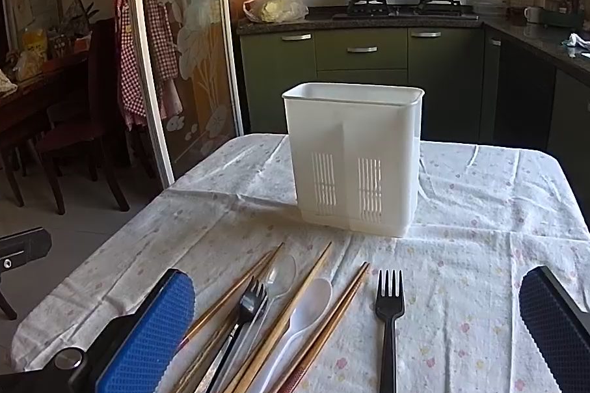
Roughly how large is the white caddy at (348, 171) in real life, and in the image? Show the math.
Physical span ~ 16.4 cm
Opposite edges: (346, 229), (353, 85)
Span in the image = sqrt((353 - 346)**2 + (229 - 85)**2) = 144 px
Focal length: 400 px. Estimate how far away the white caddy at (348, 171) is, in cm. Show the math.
Distance from the camera = focal length * physical span / span in the image = 400 * 16.4 / 144 = 45.6 cm
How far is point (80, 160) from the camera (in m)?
2.463
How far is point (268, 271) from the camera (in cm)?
40.2
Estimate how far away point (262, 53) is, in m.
2.012
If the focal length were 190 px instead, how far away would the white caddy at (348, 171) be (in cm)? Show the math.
Distance from the camera = focal length * physical span / span in the image = 190 * 16.4 / 144 = 21.6 cm
